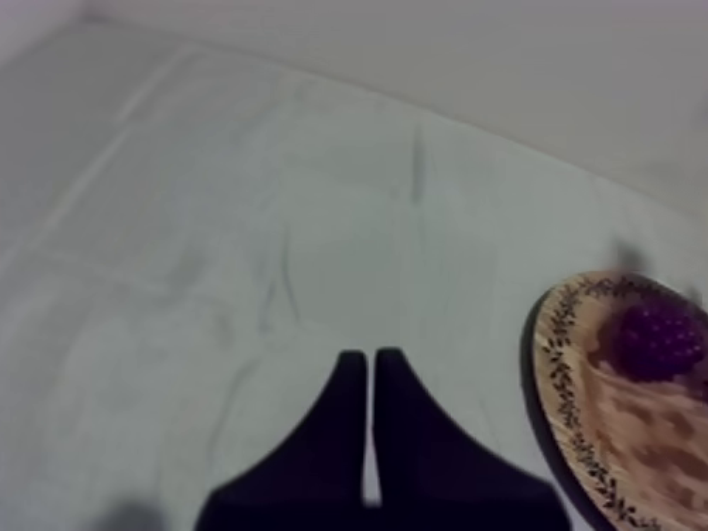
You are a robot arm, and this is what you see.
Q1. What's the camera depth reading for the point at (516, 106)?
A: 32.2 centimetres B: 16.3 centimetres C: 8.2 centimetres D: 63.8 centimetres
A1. D

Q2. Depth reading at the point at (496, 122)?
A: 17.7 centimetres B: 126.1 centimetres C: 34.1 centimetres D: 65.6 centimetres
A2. D

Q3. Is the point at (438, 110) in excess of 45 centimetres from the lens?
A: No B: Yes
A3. B

